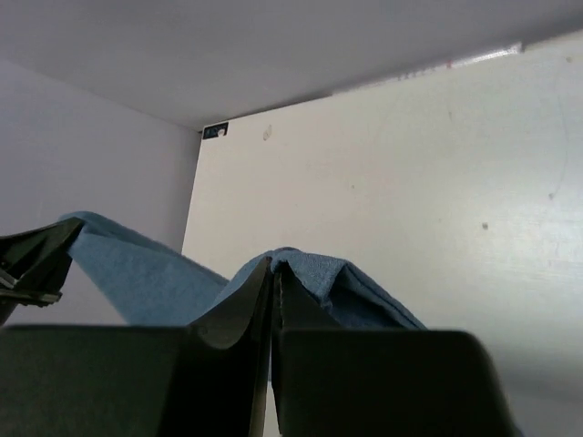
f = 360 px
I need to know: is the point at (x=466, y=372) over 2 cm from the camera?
yes
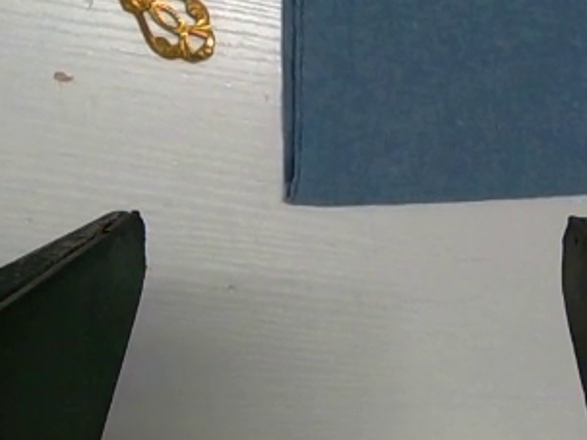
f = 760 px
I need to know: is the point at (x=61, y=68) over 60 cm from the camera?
no
